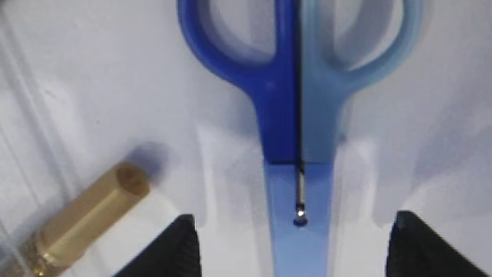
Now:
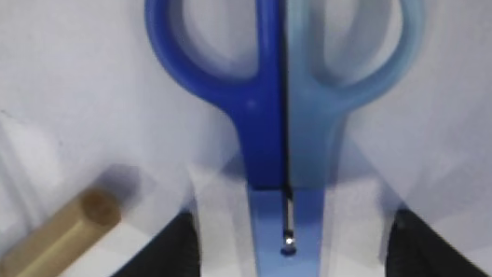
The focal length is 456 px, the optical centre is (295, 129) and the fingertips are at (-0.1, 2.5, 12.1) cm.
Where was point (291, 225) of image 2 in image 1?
[302, 198]
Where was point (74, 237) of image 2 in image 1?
[108, 205]
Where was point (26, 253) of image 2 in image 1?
[63, 223]
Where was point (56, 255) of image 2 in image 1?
[91, 222]
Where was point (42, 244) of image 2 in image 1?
[79, 212]
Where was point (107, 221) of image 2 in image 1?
[138, 192]
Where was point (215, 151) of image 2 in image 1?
[235, 128]
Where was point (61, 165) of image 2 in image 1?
[96, 142]
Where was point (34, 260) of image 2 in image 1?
[70, 229]
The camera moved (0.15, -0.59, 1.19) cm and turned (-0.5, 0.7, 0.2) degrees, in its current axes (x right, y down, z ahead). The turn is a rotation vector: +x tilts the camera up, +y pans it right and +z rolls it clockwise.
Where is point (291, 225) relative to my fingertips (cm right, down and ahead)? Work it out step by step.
In image 1: (302, 198)
Lens distortion: small
With the camera's turn undone = (302, 198) rotated by (0.5, -0.7, -0.2) degrees = (297, 194)
Parallax in y = 194 - 225 = -31 px
Pixels from centre = 194 - 129 = 65 px
Depth = (focal length · move down - pixels from centre · move ahead) / parallax = (456 · (-0.59) - 65 · 1.19) / (-31) = (-269.04 - 77.35) / (-31) = -346.39 / (-31) = 11.2 cm
Right of the camera = (x - centre x) · depth / focal length = (291 - 295) · 11.2 / 456 = -0.1 cm
Down from the camera = (y - centre y) · depth / focal length = (225 - 129) · 11.2 / 456 = 2.4 cm
From the fingertips = (right, down, depth) - fingertips = (-0.1, 2.4, 11.2) - (-0.1, 2.5, 12.1) = (0.0, -0.1, -0.9) cm
Between the fingers? yes
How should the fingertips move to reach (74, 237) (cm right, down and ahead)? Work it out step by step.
In image 1: (108, 205)
Lens distortion: small
With the camera's turn undone = (108, 205) rotated by (0.5, -0.7, -0.2) degrees = (102, 202)
Parallax in y = 202 - 237 = -35 px
Pixels from centre = 202 - 129 = 73 px
Depth = (focal length · move down - pixels from centre · move ahead) / parallax = (456 · (-0.59) - 73 · 1.19) / (-35) = (-269.04 - 86.87) / (-35) = -355.91 / (-35) = 10.2 cm
Right of the camera = (x - centre x) · depth / focal length = (74 - 295) · 10.2 / 456 = -4.9 cm
Down from the camera = (y - centre y) · depth / focal length = (237 - 129) · 10.2 / 456 = 2.4 cm
From the fingertips = (right, down, depth) - fingertips = (-4.9, 2.4, 10.2) - (-0.1, 2.5, 12.1) = (-4.8, -0.1, -1.9) cm
Between the fingers? maybe
